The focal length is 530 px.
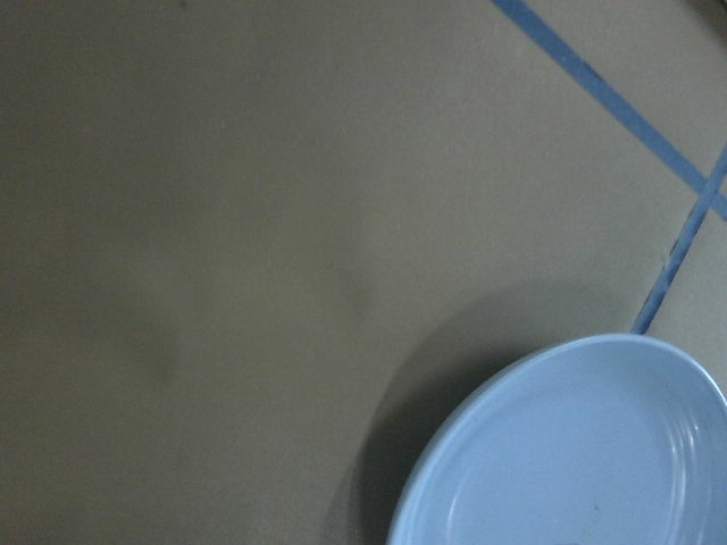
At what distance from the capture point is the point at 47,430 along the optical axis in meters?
0.18

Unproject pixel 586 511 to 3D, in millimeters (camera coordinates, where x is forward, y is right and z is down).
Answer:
(268, 113, 120)

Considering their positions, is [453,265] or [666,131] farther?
[666,131]

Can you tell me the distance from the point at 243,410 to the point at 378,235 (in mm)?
87

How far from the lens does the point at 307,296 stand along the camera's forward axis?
0.681ft

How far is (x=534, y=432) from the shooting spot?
24.8 centimetres

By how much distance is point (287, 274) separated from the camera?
20.4 cm

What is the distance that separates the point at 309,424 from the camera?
214 millimetres

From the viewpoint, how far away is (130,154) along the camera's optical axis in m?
0.18

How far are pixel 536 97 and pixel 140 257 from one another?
0.18m

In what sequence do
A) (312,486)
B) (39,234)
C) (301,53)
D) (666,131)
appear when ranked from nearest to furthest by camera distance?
1. (39,234)
2. (301,53)
3. (312,486)
4. (666,131)

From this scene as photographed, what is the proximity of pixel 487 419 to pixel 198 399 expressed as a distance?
121 mm

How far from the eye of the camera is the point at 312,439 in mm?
215

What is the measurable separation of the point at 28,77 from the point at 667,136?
0.894 ft

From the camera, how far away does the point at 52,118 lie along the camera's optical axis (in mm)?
172

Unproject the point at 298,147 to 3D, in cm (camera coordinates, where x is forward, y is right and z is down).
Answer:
(20.0, -2.5, -4.9)

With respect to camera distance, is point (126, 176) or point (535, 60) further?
point (535, 60)

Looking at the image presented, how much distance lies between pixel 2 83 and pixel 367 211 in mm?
129

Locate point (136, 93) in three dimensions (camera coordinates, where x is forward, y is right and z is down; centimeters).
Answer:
(17.9, -7.7, -6.2)

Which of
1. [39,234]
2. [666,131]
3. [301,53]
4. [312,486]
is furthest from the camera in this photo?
[666,131]

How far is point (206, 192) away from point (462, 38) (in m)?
0.12

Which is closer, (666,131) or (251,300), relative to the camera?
(251,300)

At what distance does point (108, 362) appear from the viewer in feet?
0.61
